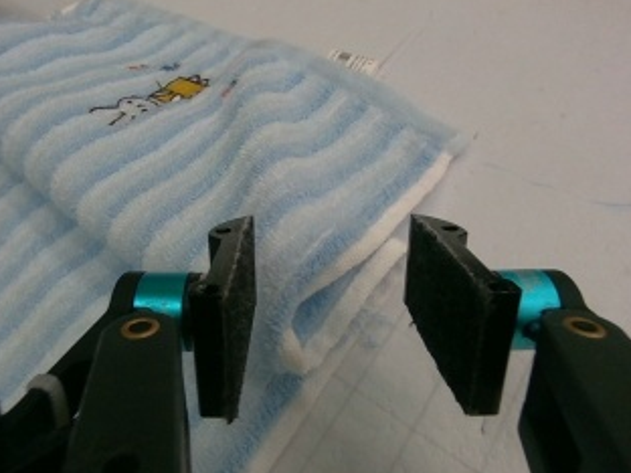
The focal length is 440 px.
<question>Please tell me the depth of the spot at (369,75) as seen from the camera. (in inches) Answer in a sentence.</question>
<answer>From the look of it, the spot at (369,75) is 8.4 inches from the camera.</answer>
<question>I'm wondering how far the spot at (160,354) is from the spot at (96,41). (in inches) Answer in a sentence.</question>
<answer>A string stretched from the spot at (96,41) to the spot at (160,354) would measure 8.8 inches.</answer>
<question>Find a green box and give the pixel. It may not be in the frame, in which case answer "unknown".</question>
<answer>unknown</answer>
